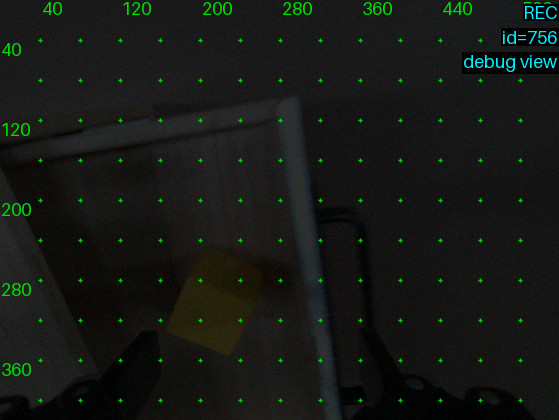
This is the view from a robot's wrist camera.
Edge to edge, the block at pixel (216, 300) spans 43 millimeters.
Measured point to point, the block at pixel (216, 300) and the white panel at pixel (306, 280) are 54 millimeters apart.
